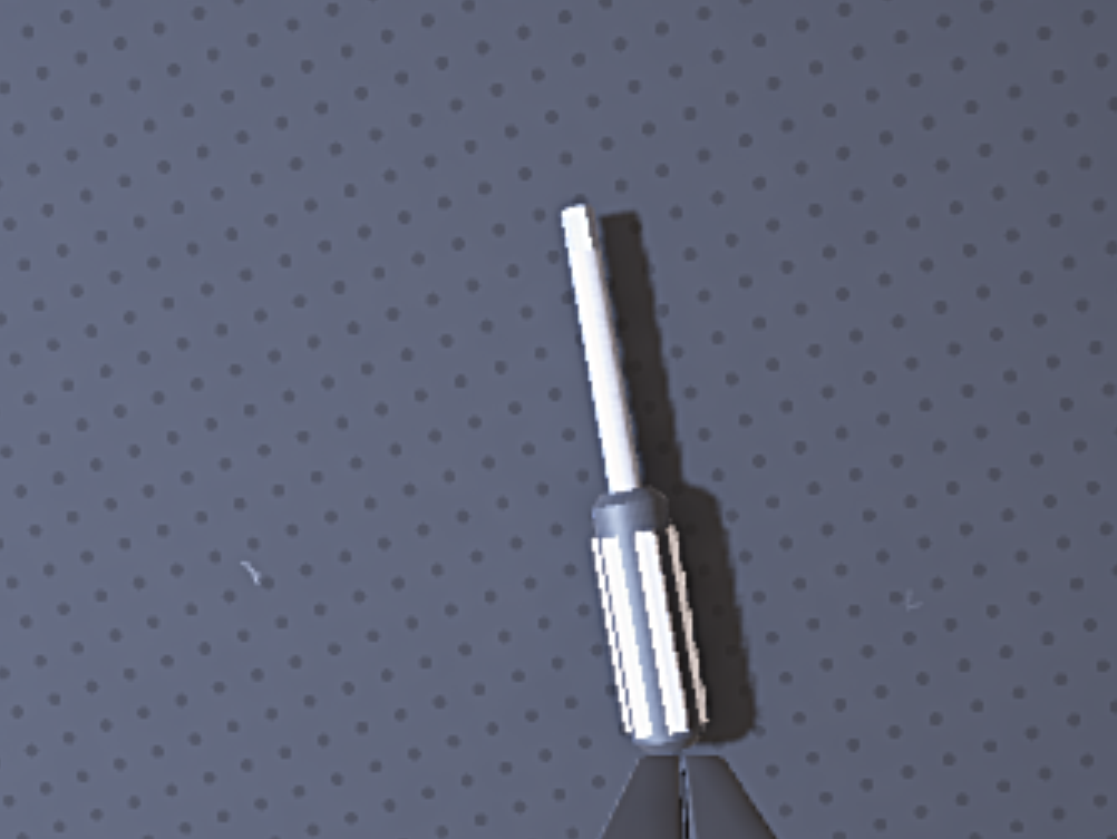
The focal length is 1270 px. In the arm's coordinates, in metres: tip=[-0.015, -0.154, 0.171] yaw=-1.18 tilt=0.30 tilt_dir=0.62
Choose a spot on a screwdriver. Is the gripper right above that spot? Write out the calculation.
Screwdriver: at (633, 536)
Where the gripper would land: (702, 641)
Error right in the picture ≈ -0.015 m
Error up in the picture ≈ 0.026 m
Picture right, in the arm's axes = (cos(yaw), sin(yaw)) = (cos(-1.18), sin(-1.18)) = (0.381, -0.925)
Picture up, in the arm's axes = (-sin(yaw), cos(yaw)) = (0.925, 0.381)
Move = error right × picture right + error up × picture up = -0.015 × (0.381, -0.925) + 0.026 × (0.925, 0.381) = (0.018, 0.024) m
New position = tip + move = (-0.015, -0.154) + (0.018, 0.024) = (0.003, -0.130) m
Length of the move = √(0.018² + 0.024²) = 0.030 m
Lined up (within 0.02 m)? 0.030 ≥ 0.02, so no
